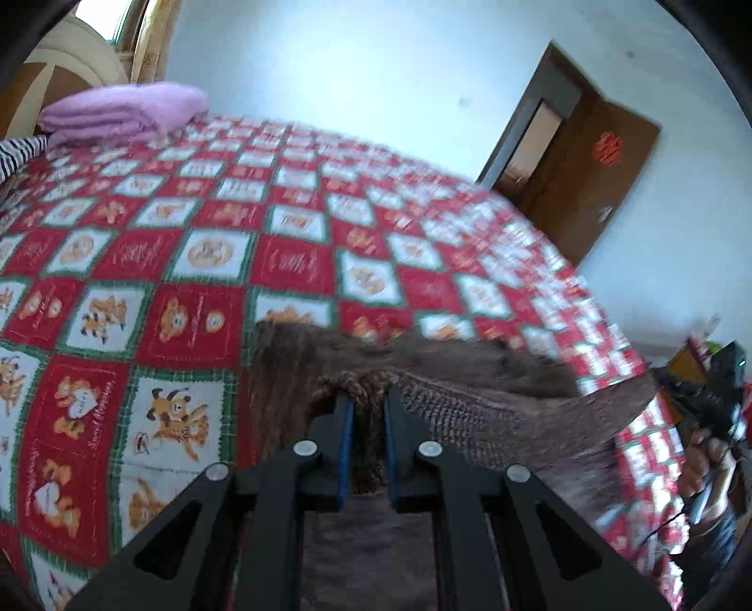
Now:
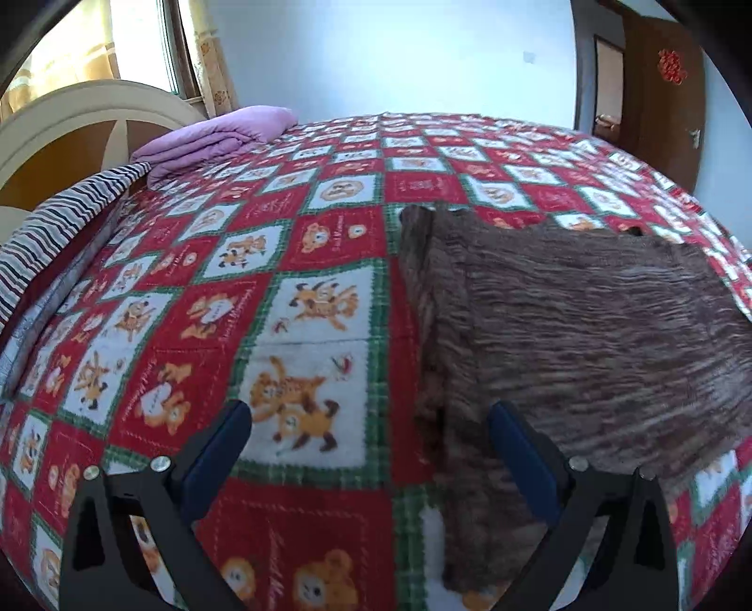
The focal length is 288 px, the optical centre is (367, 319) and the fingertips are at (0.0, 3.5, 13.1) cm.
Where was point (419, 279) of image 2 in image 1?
[263, 418]
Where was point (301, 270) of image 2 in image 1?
[157, 367]
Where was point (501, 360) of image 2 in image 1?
[336, 512]
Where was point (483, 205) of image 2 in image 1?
[348, 300]
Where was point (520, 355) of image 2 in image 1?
[356, 506]
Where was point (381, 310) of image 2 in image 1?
[229, 442]
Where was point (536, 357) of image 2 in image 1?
[371, 509]
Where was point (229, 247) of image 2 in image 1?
[91, 306]
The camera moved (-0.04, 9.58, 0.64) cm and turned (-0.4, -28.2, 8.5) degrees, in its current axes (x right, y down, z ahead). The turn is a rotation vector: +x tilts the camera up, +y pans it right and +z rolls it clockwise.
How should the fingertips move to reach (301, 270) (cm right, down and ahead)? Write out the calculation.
Same point in image 1: (157, 367)
Lens distortion: too large to triangulate
Depth ~ 23.1 cm
Right of the camera ~ -5.5 cm
Down from the camera ~ -4.1 cm
From the fingertips = (right, down, depth) - fingertips = (-5.5, -4.1, 23.1) - (0.0, 3.5, 13.1) = (-5.5, -7.6, 10.0) cm
Between the fingers? no
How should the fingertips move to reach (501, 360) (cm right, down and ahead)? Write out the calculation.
Same point in image 1: (336, 512)
Lens distortion: too large to triangulate
Depth ~ 13.7 cm
Right of the camera ~ 7.0 cm
Down from the camera ~ 2.1 cm
From the fingertips = (right, down, depth) - fingertips = (7.0, 2.1, 13.7) - (0.0, 3.5, 13.1) = (7.0, -1.4, 0.6) cm
Between the fingers? no
